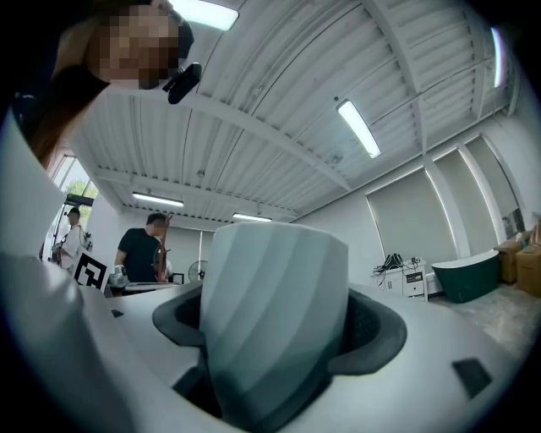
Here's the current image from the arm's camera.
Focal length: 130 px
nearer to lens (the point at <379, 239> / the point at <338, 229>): The point at <379, 239>
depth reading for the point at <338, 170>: 9.2 feet
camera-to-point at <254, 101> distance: 4.5 feet
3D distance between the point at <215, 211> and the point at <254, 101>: 12.3 feet
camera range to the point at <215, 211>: 14.3 feet
